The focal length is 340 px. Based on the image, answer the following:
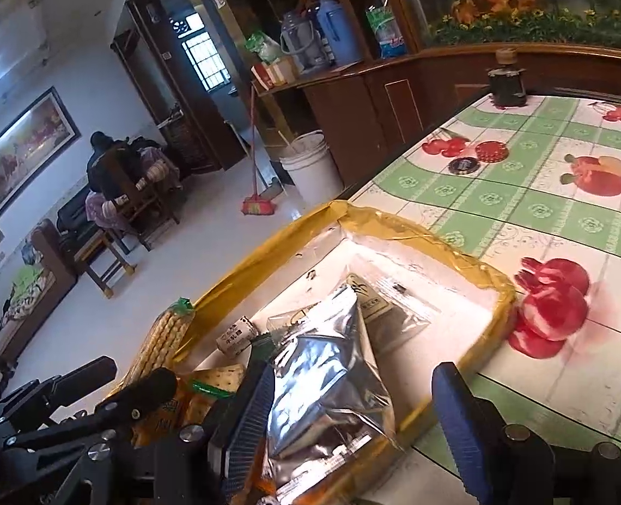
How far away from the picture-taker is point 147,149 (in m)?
3.054

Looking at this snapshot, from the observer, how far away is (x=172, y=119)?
3825mm

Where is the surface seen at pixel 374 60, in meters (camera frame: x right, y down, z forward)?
(0.258, -0.866, 1.305)

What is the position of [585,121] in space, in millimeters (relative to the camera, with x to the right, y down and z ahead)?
(361, -191, 314)

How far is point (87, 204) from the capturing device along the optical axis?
8.967 ft

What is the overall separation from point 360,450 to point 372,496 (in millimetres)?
47

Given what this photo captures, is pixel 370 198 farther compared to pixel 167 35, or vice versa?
pixel 167 35

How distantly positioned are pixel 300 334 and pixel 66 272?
4364mm

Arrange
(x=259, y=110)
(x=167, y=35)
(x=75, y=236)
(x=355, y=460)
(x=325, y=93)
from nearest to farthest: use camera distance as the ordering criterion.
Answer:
(x=355, y=460)
(x=325, y=93)
(x=259, y=110)
(x=167, y=35)
(x=75, y=236)

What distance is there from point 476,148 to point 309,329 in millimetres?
301

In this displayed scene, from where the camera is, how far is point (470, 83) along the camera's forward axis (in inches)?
41.95

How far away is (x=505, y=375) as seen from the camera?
0.160 m

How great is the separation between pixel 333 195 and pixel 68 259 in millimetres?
3517

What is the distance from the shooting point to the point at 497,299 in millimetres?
178

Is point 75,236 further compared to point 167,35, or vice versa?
point 75,236

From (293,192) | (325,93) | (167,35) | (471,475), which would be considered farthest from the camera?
(167,35)

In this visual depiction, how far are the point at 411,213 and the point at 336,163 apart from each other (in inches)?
61.09

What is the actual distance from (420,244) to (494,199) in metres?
0.113

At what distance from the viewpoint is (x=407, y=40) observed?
1.139 meters

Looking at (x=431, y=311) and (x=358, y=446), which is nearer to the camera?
(x=358, y=446)

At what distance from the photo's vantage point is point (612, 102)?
1.028 feet

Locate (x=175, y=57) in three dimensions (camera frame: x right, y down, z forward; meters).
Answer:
(-1.516, -2.127, 2.999)

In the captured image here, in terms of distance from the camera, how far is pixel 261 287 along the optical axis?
28.9cm
